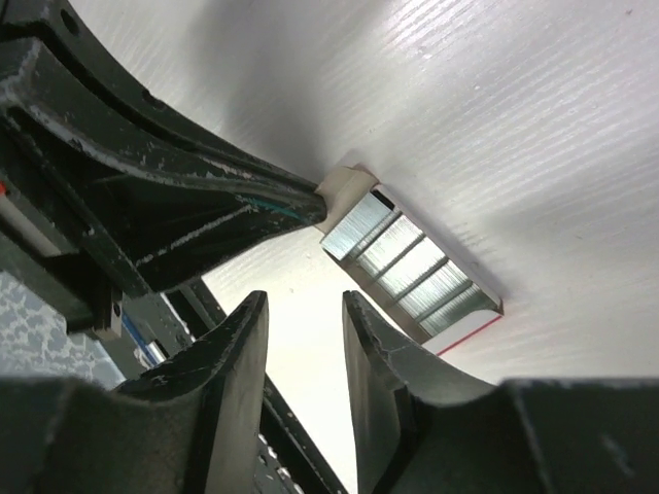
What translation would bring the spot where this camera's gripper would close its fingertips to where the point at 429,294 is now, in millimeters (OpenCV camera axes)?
(51, 3, 42)

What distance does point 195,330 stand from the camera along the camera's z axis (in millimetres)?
290

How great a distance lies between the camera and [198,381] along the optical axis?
7.3 cm

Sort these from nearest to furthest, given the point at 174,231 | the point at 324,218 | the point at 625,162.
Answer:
1. the point at 625,162
2. the point at 174,231
3. the point at 324,218

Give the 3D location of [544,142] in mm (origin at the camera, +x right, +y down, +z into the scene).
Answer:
(69, -34, 147)

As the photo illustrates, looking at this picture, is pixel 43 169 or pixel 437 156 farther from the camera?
pixel 437 156

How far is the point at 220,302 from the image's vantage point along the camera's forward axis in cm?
26.4

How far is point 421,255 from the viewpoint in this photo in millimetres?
186

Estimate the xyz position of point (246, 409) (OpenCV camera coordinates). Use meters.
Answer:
(-0.019, 0.037, 0.102)

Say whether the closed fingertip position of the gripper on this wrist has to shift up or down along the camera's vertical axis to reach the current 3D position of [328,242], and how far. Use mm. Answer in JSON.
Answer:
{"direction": "up", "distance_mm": 19}

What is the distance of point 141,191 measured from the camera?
14.8cm

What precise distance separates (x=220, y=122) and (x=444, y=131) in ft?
0.34

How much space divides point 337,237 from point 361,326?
0.09m

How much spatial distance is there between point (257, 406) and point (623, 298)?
12.7 centimetres

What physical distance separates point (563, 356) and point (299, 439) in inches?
7.23

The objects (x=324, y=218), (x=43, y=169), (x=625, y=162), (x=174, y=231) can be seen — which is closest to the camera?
(x=43, y=169)

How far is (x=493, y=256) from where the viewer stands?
171 mm

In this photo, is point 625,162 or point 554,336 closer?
point 625,162

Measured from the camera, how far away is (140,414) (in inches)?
1.65

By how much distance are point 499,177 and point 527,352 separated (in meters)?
0.07

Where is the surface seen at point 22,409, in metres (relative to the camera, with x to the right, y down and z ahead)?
(-0.023, 0.012, 0.031)

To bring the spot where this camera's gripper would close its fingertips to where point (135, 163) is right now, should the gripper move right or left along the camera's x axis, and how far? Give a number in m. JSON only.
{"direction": "left", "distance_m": 0.047}

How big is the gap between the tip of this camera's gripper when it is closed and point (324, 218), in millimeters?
51

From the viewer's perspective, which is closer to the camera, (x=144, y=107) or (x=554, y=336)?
(x=144, y=107)

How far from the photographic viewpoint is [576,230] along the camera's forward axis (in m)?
0.15

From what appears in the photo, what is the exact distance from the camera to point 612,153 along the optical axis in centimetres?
13.9

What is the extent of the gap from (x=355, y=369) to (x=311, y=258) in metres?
0.10
